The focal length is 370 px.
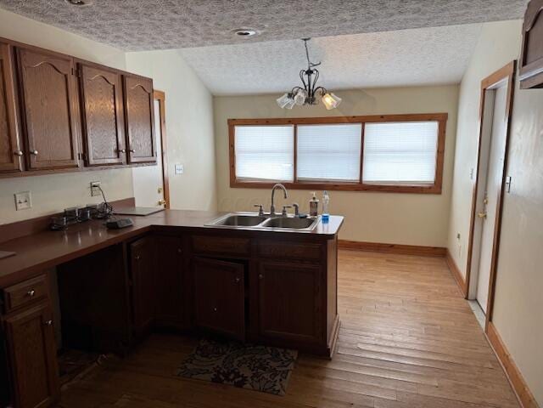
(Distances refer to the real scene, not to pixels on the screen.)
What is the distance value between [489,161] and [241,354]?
266 cm

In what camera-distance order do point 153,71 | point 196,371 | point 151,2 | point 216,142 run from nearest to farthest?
point 151,2 → point 196,371 → point 153,71 → point 216,142

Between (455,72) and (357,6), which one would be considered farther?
(455,72)

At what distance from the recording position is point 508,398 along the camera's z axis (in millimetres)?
2203

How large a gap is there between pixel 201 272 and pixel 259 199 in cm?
297

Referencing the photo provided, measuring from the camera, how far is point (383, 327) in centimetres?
307

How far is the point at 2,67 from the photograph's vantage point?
1981 millimetres

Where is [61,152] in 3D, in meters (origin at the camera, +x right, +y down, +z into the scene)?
(-1.34, -0.33, 2.37)

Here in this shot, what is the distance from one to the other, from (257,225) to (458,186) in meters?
2.77

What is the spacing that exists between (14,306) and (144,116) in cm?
180

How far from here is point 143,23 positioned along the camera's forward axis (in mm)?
2473

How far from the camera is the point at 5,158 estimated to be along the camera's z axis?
6.63 ft

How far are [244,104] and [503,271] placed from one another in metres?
3.99

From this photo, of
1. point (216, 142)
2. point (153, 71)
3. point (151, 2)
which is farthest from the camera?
point (216, 142)

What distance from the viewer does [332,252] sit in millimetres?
2664

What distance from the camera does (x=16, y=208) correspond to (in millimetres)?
2404

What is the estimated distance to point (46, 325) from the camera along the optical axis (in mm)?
1956

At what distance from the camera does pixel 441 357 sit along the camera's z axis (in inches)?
104

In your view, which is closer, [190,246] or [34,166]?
[34,166]

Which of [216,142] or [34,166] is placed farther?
[216,142]

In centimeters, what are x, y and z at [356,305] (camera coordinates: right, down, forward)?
(80, 95, 349)

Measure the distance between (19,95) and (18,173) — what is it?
0.44 m

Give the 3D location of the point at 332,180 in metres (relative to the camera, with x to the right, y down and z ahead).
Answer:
(0.87, -0.33, 5.32)
